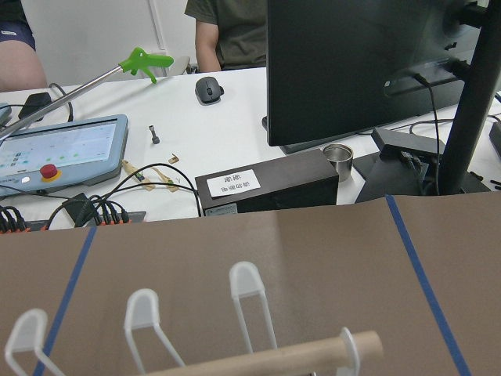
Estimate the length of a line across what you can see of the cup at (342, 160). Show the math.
Physical size ≈ 6.8 cm
Edge pixels: (332, 143), (350, 174)
Size in the image = √((350 − 332)² + (174 − 143)²) = 36 px
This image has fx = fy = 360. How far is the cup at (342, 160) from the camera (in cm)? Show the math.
Depth = focal length × physical size ÷ size in the image = 360 × 6.8 ÷ 36 = 68.0 cm
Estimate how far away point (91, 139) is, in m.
0.79
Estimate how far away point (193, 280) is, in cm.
41.6
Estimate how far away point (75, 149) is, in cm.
77.0
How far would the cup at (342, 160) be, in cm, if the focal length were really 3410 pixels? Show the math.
Depth = focal length × physical size ÷ size in the image = 3410 × 6.8 ÷ 36 = 644.1 cm
